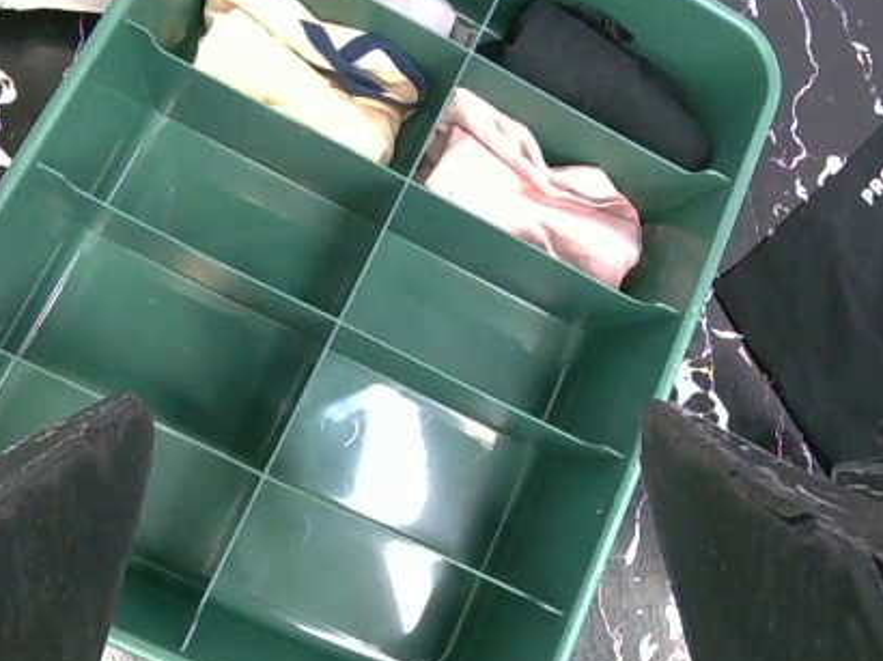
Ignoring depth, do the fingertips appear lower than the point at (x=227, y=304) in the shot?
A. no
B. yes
B
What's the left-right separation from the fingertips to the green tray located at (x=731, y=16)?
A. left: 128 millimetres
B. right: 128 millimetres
B
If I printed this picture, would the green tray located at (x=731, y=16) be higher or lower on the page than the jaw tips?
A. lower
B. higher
B
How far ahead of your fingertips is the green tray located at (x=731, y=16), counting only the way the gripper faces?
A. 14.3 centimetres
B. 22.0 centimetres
B
